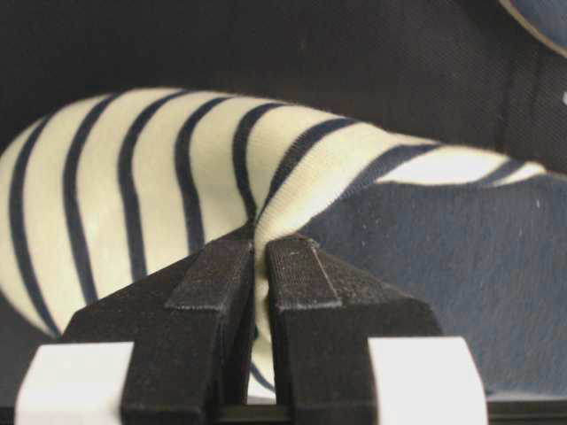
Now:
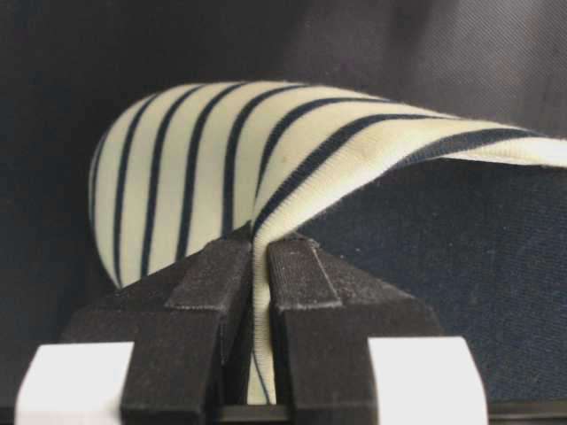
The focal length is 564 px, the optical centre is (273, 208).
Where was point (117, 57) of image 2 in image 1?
out of view
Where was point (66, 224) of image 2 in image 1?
out of view
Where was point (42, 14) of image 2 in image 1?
out of view
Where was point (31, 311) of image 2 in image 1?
out of view
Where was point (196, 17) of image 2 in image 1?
out of view
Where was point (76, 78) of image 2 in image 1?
out of view
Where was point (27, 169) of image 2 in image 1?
out of view
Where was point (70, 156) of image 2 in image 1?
out of view
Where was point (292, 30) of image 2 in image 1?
out of view
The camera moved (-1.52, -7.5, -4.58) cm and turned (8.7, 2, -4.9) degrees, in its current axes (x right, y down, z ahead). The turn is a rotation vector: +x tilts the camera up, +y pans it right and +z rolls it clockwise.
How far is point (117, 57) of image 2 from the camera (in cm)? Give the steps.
Match in image 1: out of view, so can't triangulate
Depth ≈ 22.1 cm
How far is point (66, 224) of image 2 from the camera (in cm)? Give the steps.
Match in image 1: out of view, so can't triangulate
Depth ≈ 22.9 cm
